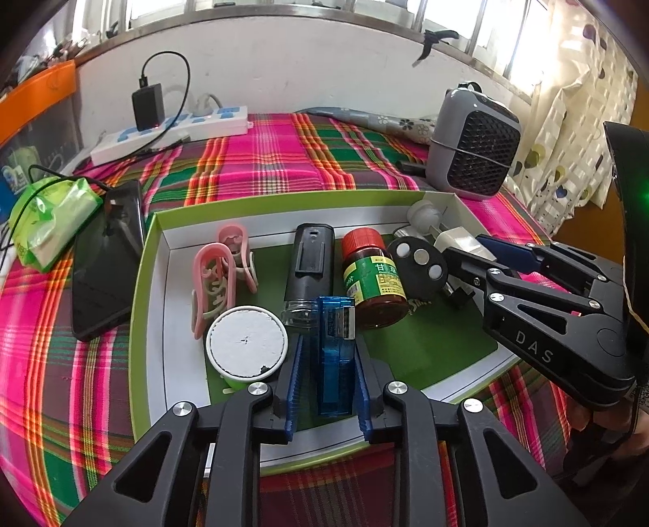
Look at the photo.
1. For my lab report, what is the width of the red-capped bottle? (in cm)
3 cm.
2. The red-capped bottle, length end to end? (in cm)
6 cm.
